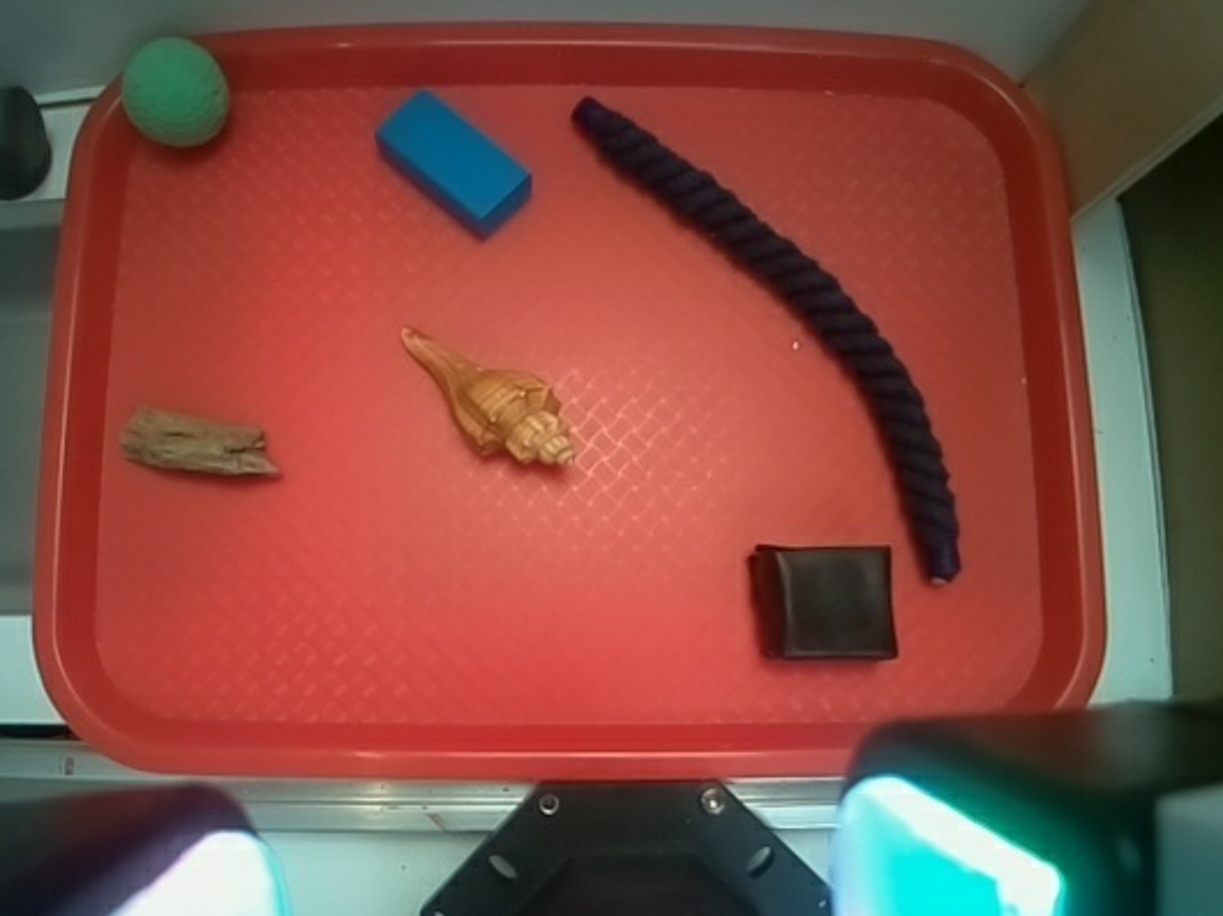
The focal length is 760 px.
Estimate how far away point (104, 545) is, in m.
0.290
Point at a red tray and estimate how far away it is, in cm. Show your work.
Position in the image: (564, 670)
Opposite edges: (47, 403), (1085, 403)
Span in the image = 1085 − 47 = 1038 px
Physical span ≈ 40.7 cm
Distance = focal length × physical span ÷ span in the image = 760 × 40.7 ÷ 1038 = 29.8 cm
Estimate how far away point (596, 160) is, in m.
0.307
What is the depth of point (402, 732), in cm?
28.3
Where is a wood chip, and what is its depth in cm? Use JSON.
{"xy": [199, 446], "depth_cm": 27.8}
